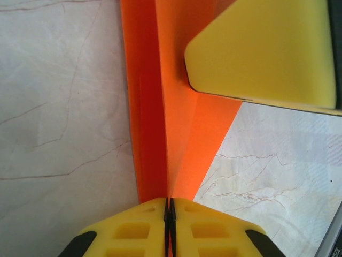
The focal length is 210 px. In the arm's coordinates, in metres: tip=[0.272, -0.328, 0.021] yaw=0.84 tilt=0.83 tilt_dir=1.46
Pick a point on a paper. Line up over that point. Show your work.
Paper: at (176, 117)
Spot straight below the gripper: (162, 205)
Gap right in the picture ≈ 0.006 m
Gap up in the picture ≈ 0.040 m
Picture right, in the arm's axes = (cos(yaw), sin(yaw)) = (cos(0.84), sin(0.84)) = (0.667, 0.745)
Picture up, in the arm's axes = (-sin(yaw), cos(yaw)) = (-0.745, 0.667)
Move = gap right × picture right + gap up × picture up = 0.006 × (0.667, 0.745) + 0.040 × (-0.745, 0.667) = (-0.026, 0.031) m
New position = tip + move = (0.272, -0.328) + (-0.026, 0.031) = (0.246, -0.297) m
Distance to move = √((-0.026)² + 0.031²) = 0.040 m
Lined up before moving (within 0.02 m)? 0.040 ≥ 0.02, so no
